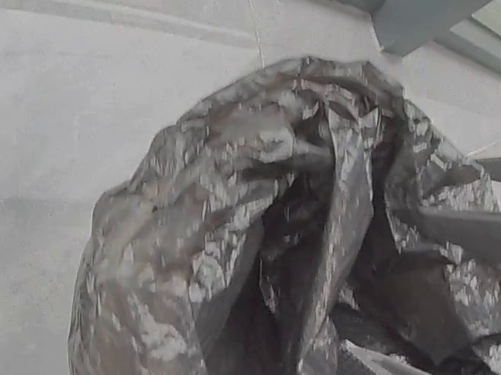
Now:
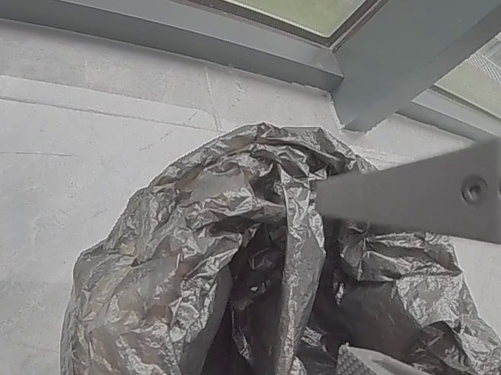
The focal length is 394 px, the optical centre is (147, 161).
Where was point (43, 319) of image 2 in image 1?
[85, 213]
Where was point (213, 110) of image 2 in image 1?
[252, 26]
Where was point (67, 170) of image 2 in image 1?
[108, 71]
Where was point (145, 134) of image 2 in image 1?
[186, 39]
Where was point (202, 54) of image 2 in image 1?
out of view
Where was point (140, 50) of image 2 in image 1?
out of view
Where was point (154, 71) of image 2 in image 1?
out of view
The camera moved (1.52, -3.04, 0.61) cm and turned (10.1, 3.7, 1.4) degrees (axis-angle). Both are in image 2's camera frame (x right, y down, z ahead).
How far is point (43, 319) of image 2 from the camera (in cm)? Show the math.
Match in image 1: (85, 213)
Lens distortion: too large to triangulate
Estimated depth: about 32.7 cm
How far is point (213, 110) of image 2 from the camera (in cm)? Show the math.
Match in image 1: (252, 26)
Lens distortion: too large to triangulate
Estimated depth: about 52.8 cm
